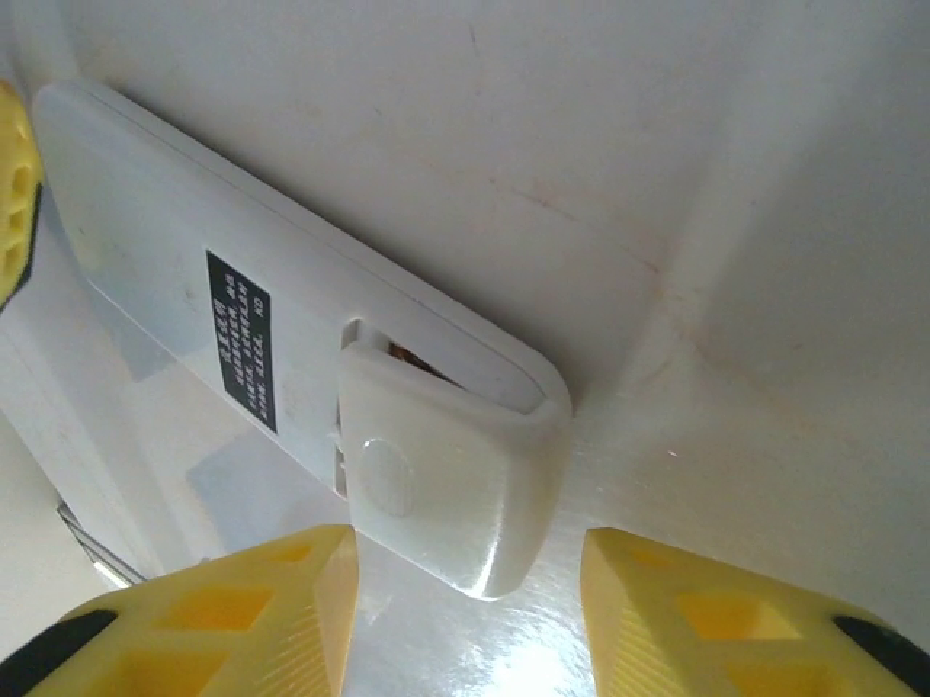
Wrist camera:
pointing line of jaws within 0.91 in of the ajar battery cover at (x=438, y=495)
yes

